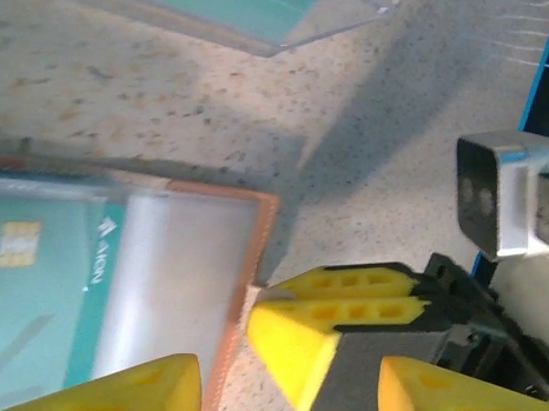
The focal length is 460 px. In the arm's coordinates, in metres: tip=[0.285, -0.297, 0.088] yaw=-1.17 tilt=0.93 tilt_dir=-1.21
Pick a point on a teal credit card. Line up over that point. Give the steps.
Teal credit card: pixel (8, 276)
Going straight down, the gripper lands at: (96, 261)
Gap right in the picture ≈ -0.022 m
Gap up in the picture ≈ 0.008 m, ignoring height (the point only appears below the landing spot because of the viewpoint)
Picture right, in the arm's axes = (cos(yaw), sin(yaw)) = (cos(-1.17), sin(-1.17)) = (0.390, -0.921)
Picture up, in the arm's axes = (-sin(yaw), cos(yaw)) = (0.921, 0.390)
Move = gap right × picture right + gap up × picture up = -0.022 × (0.390, -0.921) + 0.008 × (0.921, 0.390) = (-0.001, 0.023) m
Target = tip + move = (0.285, -0.297) + (-0.001, 0.023) = (0.284, -0.274) m
Distance to move = √((-0.001)² + 0.023²) = 0.023 m
Lined up already (within 0.02 m)? 0.023 ≥ 0.02, so no
